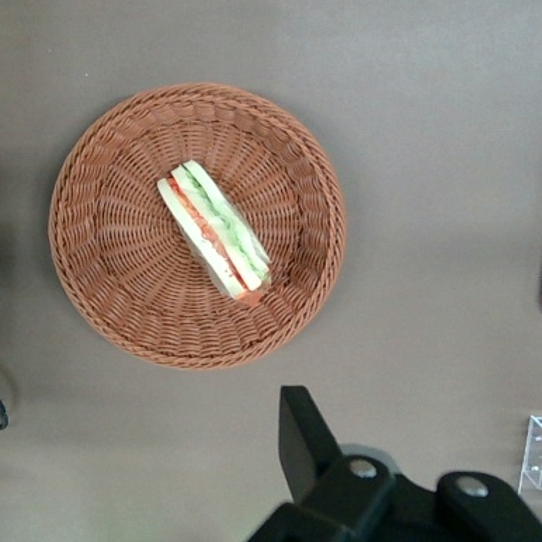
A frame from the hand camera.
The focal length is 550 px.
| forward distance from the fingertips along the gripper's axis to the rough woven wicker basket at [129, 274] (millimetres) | 420 |
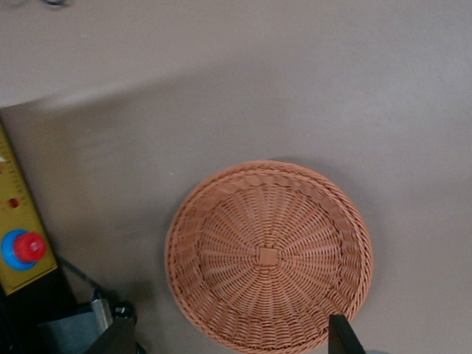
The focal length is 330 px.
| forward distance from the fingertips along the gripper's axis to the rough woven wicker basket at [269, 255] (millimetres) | 336 |
